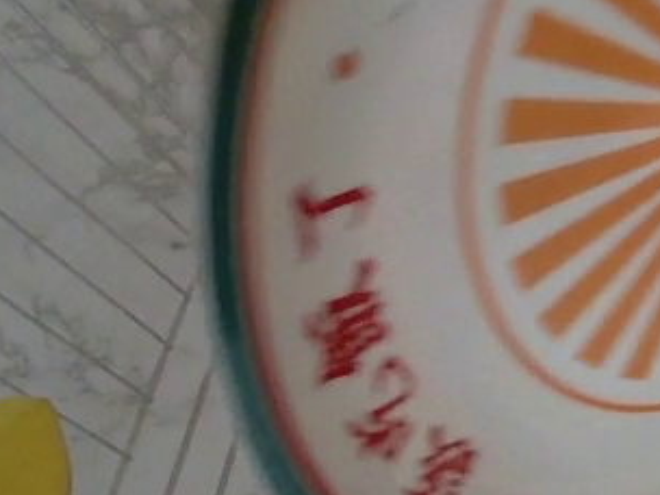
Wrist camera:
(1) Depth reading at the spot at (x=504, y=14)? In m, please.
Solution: 0.11 m.
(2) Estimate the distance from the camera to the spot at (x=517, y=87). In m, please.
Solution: 0.11 m.
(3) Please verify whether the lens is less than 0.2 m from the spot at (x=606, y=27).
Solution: Yes.
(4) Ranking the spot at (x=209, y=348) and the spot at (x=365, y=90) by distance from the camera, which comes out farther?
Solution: The spot at (x=209, y=348).
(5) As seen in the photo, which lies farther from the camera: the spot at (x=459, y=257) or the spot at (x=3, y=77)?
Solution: The spot at (x=3, y=77).
